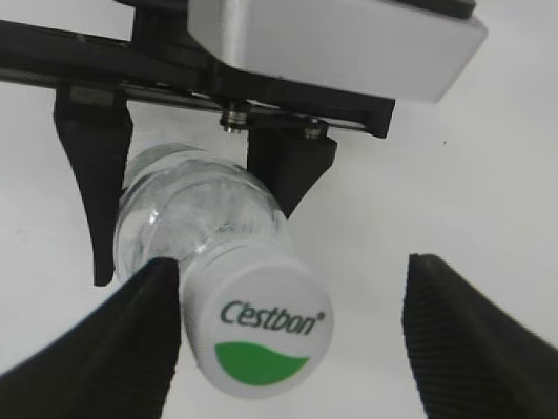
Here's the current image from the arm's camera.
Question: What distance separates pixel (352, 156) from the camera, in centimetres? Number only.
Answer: 35.2

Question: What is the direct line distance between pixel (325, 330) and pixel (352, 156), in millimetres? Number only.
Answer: 224

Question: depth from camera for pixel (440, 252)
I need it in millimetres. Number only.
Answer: 376

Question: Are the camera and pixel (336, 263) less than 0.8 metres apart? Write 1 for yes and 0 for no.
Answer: 1

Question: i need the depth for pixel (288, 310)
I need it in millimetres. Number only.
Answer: 138

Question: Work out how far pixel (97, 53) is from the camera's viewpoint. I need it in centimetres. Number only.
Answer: 18.0

